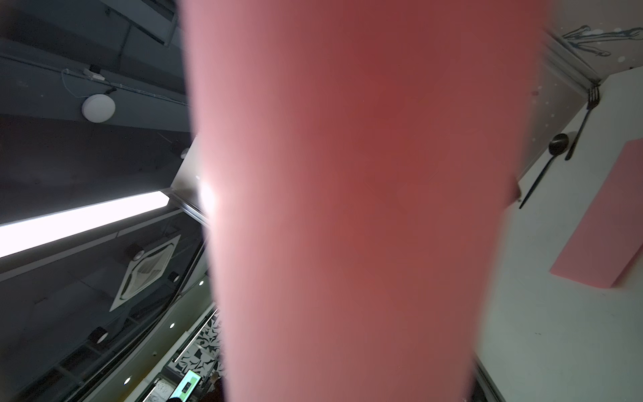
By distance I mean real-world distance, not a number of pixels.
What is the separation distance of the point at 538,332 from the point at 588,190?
30.2 cm

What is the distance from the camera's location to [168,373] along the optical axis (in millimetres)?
70

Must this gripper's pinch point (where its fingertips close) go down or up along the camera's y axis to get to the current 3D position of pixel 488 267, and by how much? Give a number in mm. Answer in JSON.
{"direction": "up", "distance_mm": 29}

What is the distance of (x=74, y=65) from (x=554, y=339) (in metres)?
2.866

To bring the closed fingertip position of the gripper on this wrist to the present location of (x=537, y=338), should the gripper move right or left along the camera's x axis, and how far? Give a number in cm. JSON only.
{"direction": "right", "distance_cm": 38.6}

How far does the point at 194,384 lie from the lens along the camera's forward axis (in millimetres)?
81

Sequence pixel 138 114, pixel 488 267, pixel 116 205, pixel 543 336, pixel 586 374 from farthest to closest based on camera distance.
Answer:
pixel 138 114 → pixel 116 205 → pixel 543 336 → pixel 586 374 → pixel 488 267

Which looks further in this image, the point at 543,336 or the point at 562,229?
the point at 562,229

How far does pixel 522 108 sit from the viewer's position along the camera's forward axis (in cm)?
7.1

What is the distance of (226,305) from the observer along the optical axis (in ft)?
0.263

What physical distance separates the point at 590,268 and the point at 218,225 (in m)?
0.606

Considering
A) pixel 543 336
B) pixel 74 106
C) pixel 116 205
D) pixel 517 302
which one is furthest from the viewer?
pixel 74 106

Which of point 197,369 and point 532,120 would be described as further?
point 532,120

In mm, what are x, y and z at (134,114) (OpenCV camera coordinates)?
(-1848, -768, 2205)

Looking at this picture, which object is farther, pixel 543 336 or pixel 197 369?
pixel 543 336

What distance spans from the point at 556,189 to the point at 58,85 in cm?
271.9

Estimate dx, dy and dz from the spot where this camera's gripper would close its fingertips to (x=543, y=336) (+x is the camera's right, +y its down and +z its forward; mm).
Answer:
(391, 177, 304)

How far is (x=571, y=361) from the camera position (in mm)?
351

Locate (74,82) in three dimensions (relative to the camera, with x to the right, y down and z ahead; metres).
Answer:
(-1.829, -0.794, 1.656)

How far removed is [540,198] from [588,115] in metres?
0.244

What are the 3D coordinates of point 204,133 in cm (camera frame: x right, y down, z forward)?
(-4.0, -2.1, 7.6)

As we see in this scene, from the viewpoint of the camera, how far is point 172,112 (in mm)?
2669

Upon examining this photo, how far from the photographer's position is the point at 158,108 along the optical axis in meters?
2.444

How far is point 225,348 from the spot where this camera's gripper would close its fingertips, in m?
0.038

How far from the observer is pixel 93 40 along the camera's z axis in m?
1.970

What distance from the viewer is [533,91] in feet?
2.263

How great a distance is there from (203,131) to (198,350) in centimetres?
7.5
